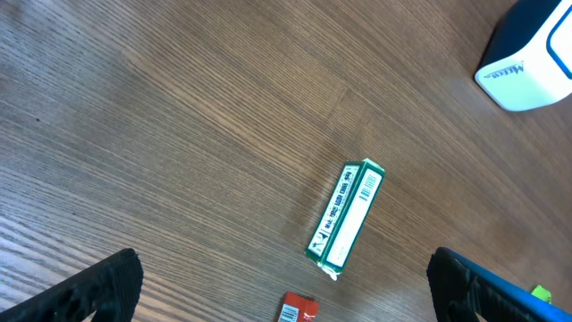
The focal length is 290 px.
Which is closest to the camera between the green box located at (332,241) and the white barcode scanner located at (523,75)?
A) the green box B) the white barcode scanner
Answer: A
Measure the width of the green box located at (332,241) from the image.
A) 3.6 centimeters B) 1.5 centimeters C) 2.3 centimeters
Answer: A
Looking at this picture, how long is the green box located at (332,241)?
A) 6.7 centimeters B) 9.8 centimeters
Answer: B
